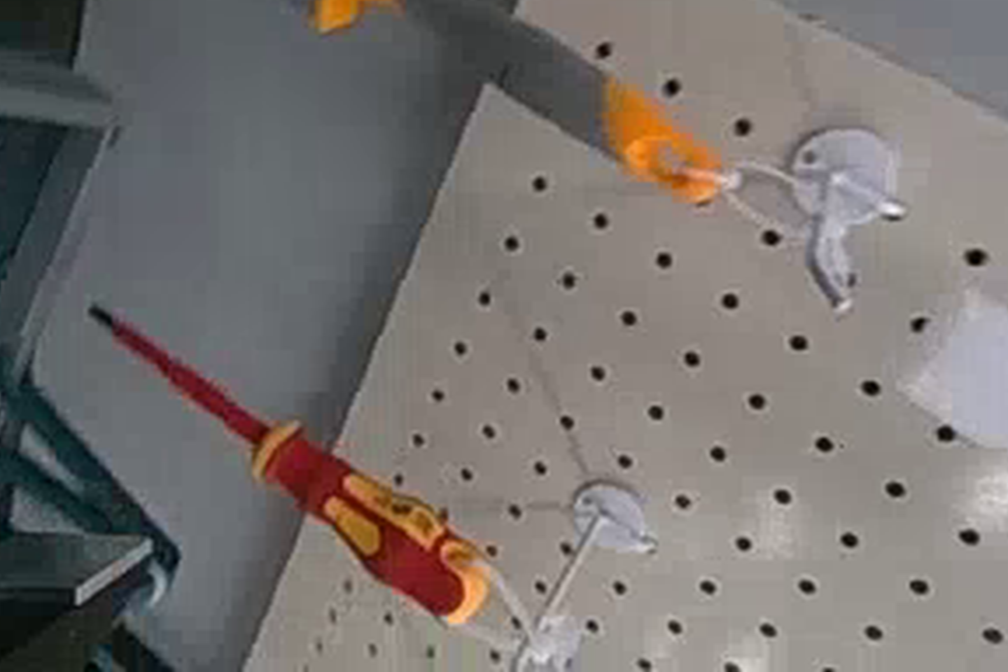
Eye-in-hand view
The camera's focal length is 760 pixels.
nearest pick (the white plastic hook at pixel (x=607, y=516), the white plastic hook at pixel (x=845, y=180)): The white plastic hook at pixel (x=845, y=180)
